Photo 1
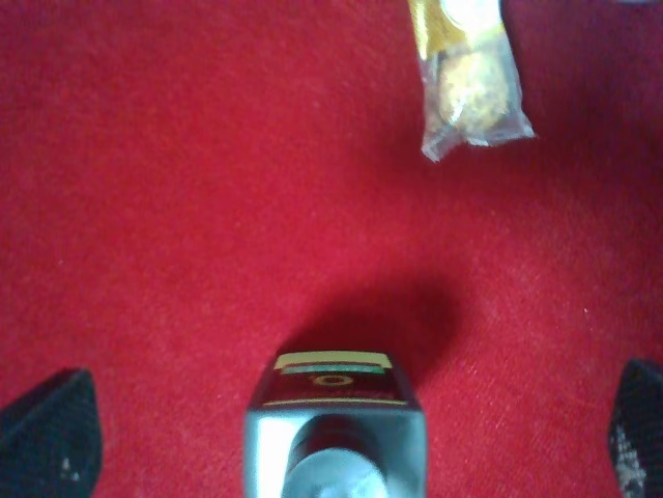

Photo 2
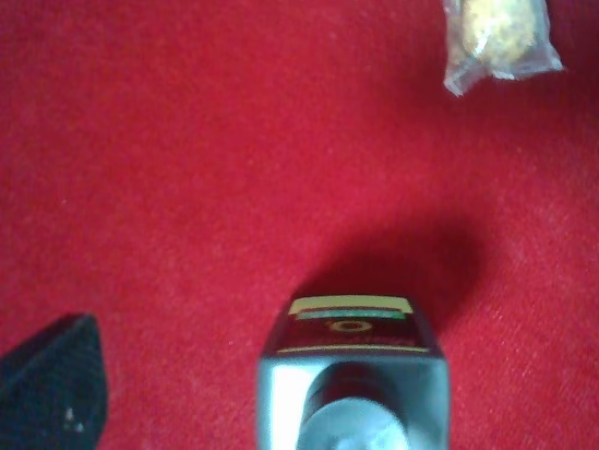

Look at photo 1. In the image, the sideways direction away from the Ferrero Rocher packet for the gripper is left.
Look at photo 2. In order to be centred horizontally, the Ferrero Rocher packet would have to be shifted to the left.
